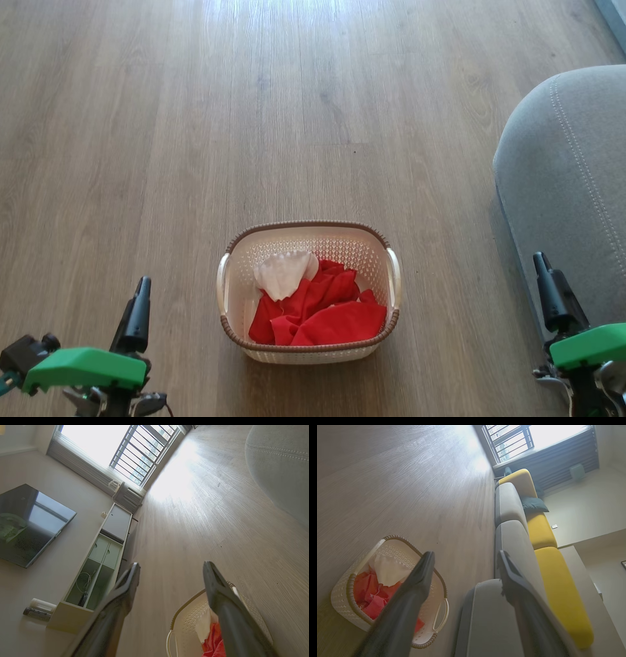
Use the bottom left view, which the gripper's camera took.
The spot at pixel (x=190, y=545) is at a depth of 1.02 m.
Along the depth axis, the spot at pixel (x=160, y=504) lies beyond the low cabinet seen at (x=95, y=569) by 0.49 m.
Comparing how far the spot at pixel (x=85, y=438) and the wall TV seen at (x=12, y=524) are from the camera, the farther is the spot at pixel (x=85, y=438).
Judging by eye, the spot at pixel (x=79, y=485) is 3.30 m from the camera.
The spot at pixel (x=110, y=493) is at a depth of 3.72 m.
The additional distance from the camera to the spot at pixel (x=53, y=460), beyond the spot at pixel (x=12, y=628), is 2.28 m.
